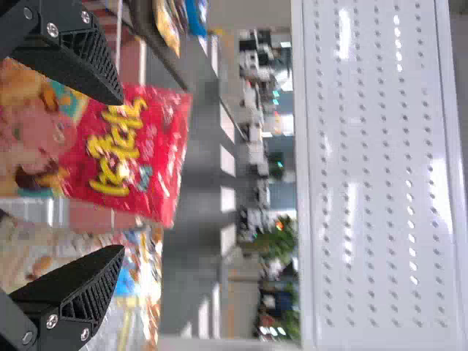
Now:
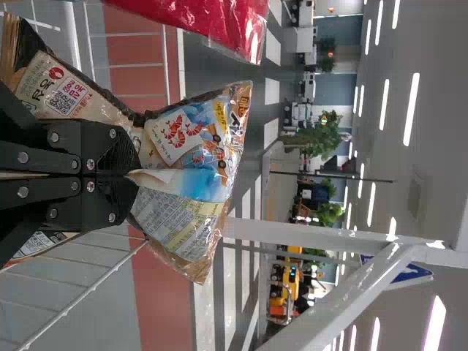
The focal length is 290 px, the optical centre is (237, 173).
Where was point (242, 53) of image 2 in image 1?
[161, 222]
